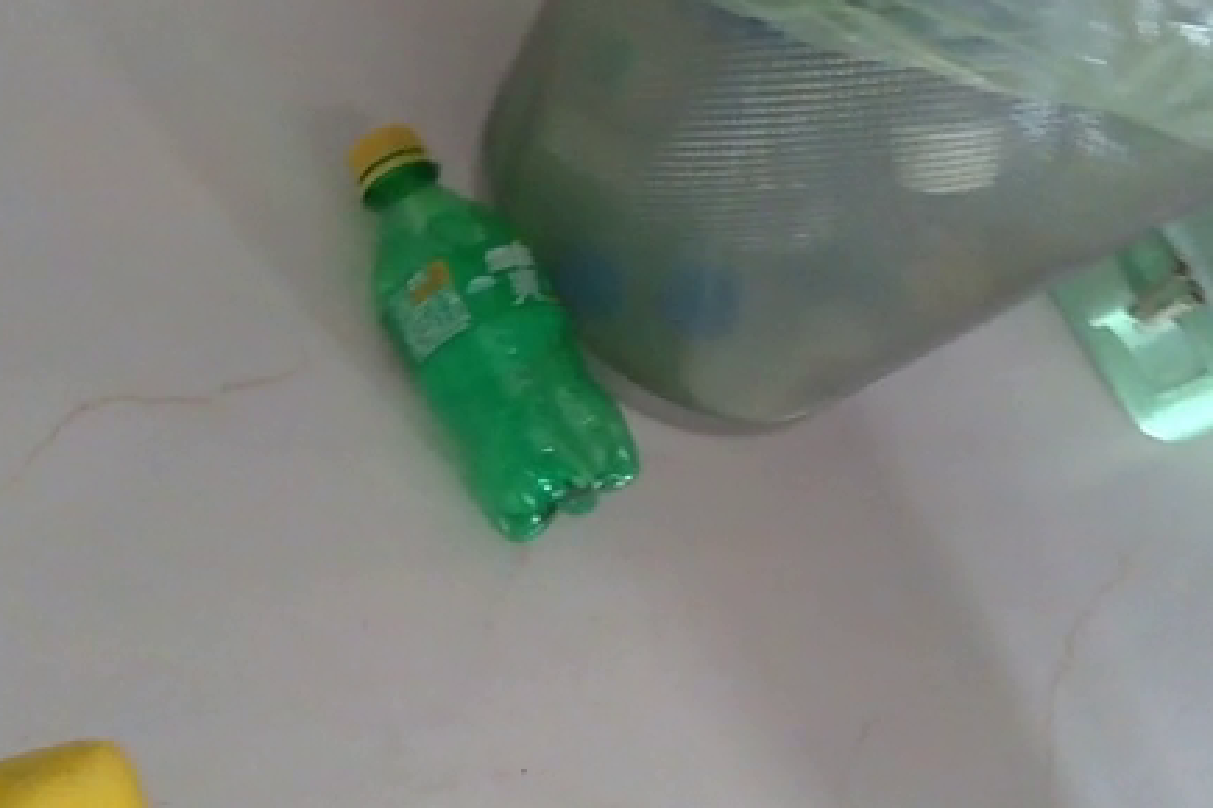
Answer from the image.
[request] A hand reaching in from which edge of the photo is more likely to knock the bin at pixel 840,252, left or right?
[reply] right
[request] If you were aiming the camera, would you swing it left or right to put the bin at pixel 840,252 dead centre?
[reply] right
